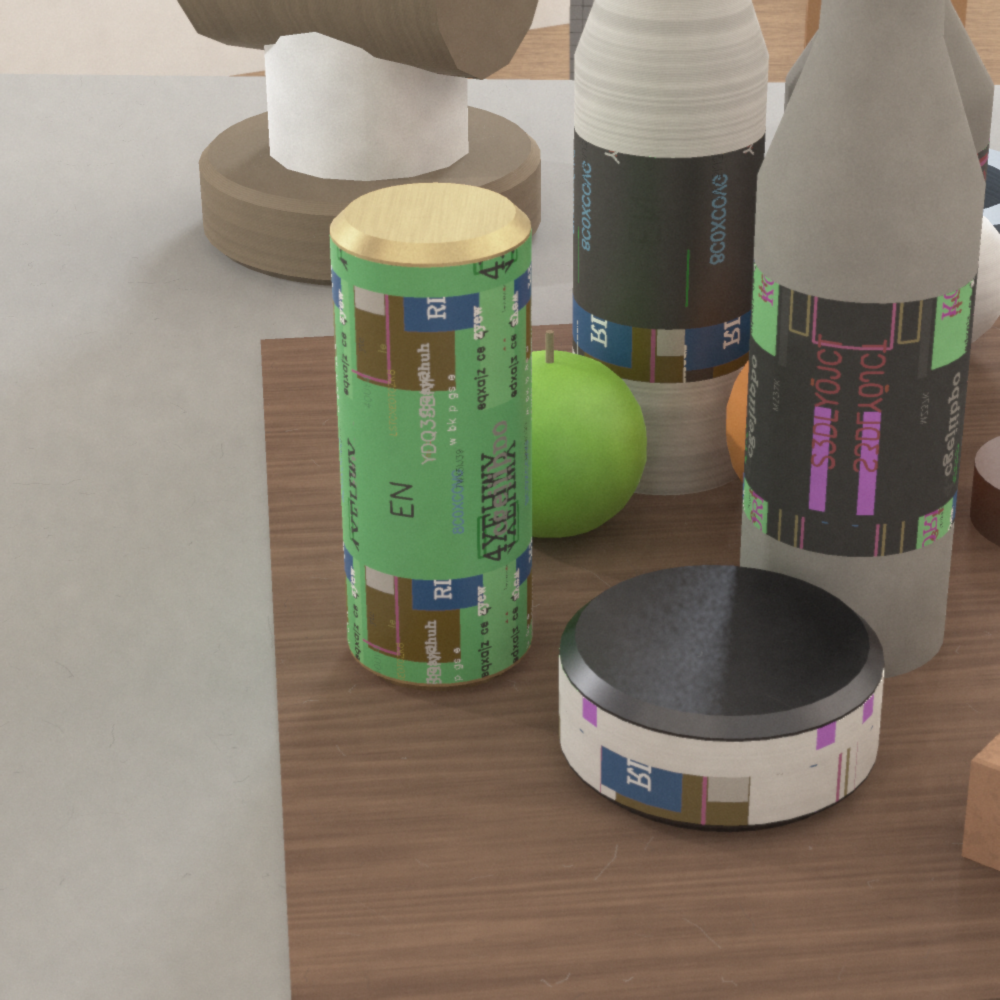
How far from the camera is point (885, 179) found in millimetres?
592

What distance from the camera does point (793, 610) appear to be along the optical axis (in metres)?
0.624

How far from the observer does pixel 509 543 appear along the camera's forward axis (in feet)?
2.096

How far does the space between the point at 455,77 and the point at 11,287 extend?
195 mm

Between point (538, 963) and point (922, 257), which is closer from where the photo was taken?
point (538, 963)

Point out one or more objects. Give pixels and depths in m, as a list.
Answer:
- can [720,697]: 0.585 m

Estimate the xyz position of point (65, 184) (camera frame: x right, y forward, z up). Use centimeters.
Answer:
(-19.2, 103.0, 13.9)

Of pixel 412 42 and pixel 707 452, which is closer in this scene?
pixel 707 452

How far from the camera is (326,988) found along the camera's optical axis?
21.29 inches

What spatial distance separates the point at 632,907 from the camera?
1.860 feet

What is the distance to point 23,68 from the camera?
12.749ft

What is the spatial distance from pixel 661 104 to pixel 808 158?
0.108 meters

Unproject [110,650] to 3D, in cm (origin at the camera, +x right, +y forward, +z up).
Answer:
(-11.3, 67.7, -4.4)

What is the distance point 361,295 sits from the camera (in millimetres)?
602

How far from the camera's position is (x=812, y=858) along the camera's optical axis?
584 mm

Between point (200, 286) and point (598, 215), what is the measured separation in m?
0.247

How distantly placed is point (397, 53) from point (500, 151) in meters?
0.078

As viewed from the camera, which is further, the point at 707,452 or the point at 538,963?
the point at 707,452
